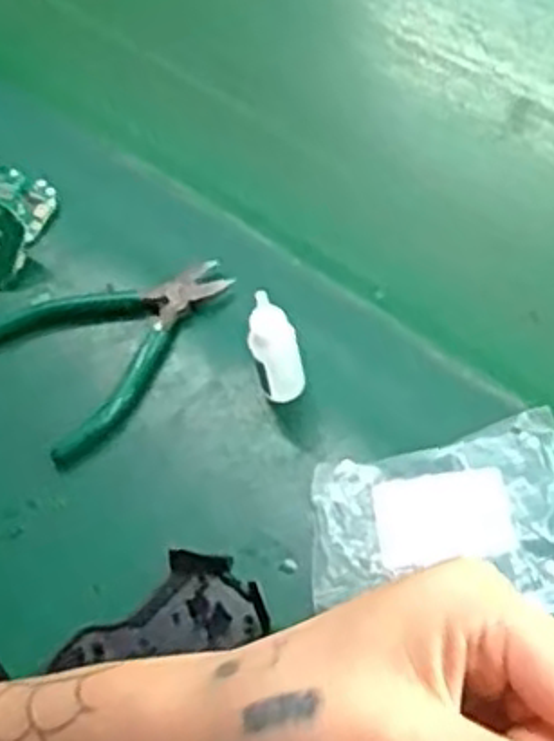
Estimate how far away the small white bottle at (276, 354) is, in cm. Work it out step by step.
Opposite edges: (254, 291), (297, 399)
Physical size ≈ 5.4 cm
Size in the image = √((297 - 254)² + (399 - 291)²) = 116 px
Focal length ≈ 1040 px
Distance = focal length · physical size / size in the image = 1040 · 5.4 / 116 = 48.4 cm
